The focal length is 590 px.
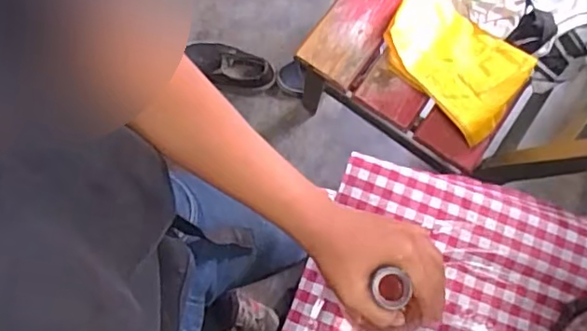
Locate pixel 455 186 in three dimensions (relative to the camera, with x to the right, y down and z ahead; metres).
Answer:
(0.196, 0.023, 0.695)

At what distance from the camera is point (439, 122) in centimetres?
98.4

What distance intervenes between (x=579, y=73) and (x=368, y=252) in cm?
113.5

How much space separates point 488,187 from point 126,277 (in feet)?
1.531

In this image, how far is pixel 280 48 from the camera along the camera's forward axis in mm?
1486

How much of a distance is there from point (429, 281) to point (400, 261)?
3.9 cm

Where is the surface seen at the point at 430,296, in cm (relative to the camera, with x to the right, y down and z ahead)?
(12.3, 11.4, 52.3)

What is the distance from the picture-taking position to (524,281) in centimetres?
66.5

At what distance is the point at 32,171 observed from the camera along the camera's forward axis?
0.999ft

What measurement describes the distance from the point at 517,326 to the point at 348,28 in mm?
579

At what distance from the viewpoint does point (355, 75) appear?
1009 millimetres

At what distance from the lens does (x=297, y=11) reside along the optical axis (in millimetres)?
1479

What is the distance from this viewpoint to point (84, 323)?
36.8 centimetres

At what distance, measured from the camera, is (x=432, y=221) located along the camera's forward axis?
0.689 meters

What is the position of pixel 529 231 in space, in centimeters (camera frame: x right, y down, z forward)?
(27.6, 7.6, 67.3)

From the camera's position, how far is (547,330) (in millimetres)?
649
